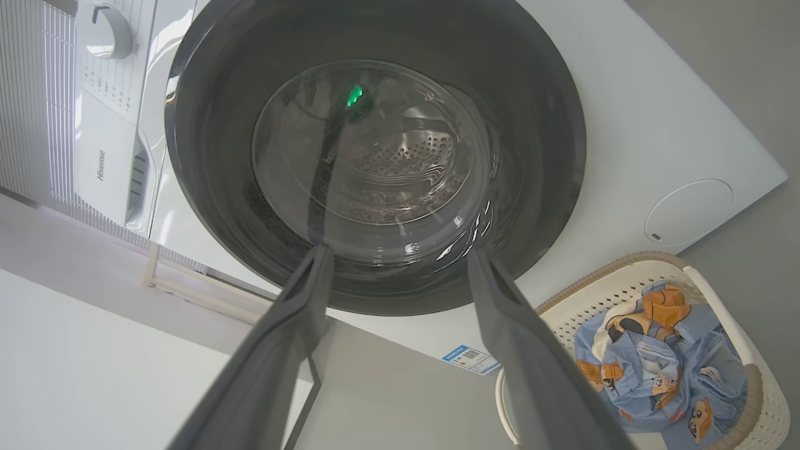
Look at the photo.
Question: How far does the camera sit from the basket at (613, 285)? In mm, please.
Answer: About 432 millimetres.

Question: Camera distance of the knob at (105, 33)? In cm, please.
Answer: I'd estimate 32.3 centimetres.

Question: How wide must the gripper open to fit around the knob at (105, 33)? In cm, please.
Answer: Just about 4.8 centimetres.

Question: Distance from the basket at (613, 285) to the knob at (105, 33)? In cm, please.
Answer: Best guess: 64.6 centimetres.

